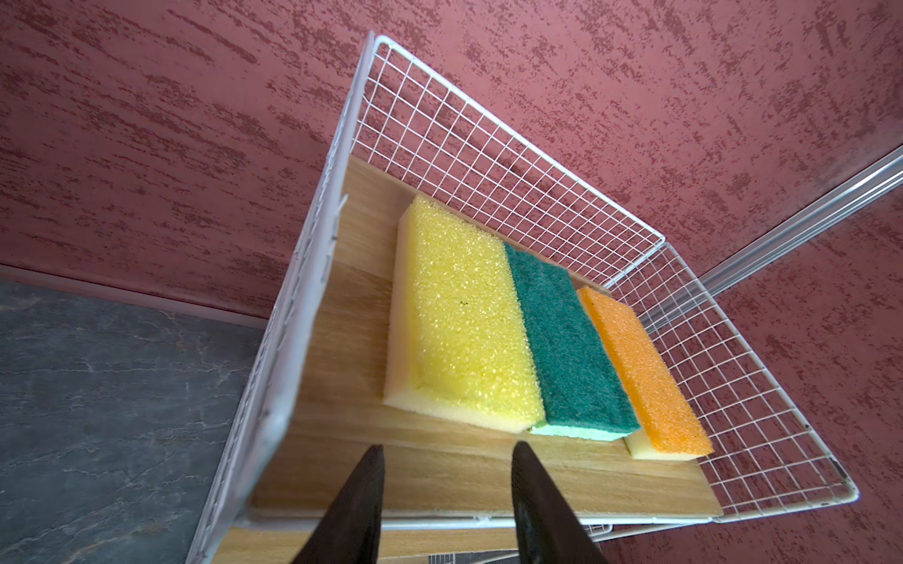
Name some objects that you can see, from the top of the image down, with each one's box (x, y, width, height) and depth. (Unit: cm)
- yellow sponge: [384, 196, 161, 236]; 13.5 cm
- green sponge: [506, 243, 134, 198]; 16.8 cm
- yellow sponge: [578, 287, 135, 173]; 19.8 cm

